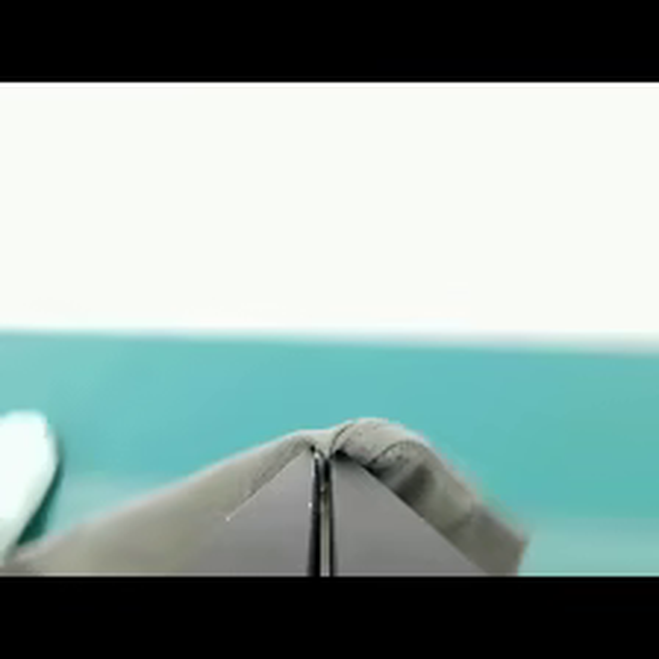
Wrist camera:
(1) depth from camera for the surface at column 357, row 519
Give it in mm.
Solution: Its depth is about 129 mm.
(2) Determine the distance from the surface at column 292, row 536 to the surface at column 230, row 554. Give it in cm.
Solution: About 1.2 cm, straight-line.
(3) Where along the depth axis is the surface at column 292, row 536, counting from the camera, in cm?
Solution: 11.8 cm.
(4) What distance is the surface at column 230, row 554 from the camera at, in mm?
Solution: Roughly 111 mm from the viewpoint.
